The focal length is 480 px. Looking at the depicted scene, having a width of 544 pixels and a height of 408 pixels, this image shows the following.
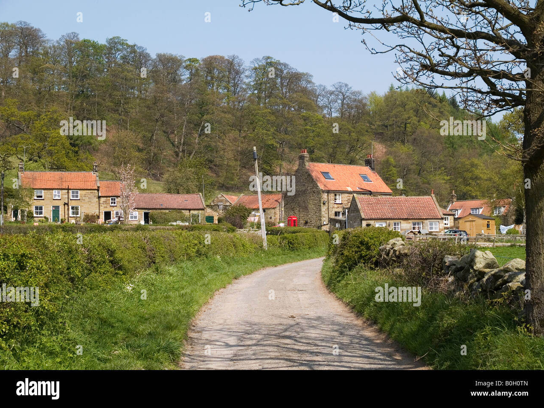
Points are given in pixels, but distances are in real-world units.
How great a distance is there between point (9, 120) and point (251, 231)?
4491cm

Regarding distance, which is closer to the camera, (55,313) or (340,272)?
(55,313)

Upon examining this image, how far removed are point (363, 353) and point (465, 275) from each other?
9.30 ft

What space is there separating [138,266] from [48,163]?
61259 mm

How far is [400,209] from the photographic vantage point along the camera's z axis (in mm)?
46619

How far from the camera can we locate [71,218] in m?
60.9

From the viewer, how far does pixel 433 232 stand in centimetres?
4490

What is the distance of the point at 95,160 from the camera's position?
7658 cm

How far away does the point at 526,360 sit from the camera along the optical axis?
19.9 ft

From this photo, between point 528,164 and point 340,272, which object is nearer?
point 528,164

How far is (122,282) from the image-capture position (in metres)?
12.7

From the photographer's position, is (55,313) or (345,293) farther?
(345,293)

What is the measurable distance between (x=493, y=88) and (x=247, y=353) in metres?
5.81

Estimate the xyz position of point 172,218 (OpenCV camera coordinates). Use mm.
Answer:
(-12303, 1771, 59506)

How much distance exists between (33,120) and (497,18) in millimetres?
75632

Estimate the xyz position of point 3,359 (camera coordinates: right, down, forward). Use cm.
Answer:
(-347, 200, 620)

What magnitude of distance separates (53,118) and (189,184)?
72.2ft

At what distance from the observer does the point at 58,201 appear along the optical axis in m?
59.9

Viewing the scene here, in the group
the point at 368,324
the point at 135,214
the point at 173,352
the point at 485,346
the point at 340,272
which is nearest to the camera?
the point at 485,346

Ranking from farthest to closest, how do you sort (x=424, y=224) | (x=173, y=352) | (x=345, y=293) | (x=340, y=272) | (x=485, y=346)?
(x=424, y=224) > (x=340, y=272) > (x=345, y=293) > (x=173, y=352) > (x=485, y=346)

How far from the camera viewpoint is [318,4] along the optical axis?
6.82 m

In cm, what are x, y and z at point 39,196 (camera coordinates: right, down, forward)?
(-2879, -92, 5942)

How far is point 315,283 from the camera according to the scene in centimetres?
1986
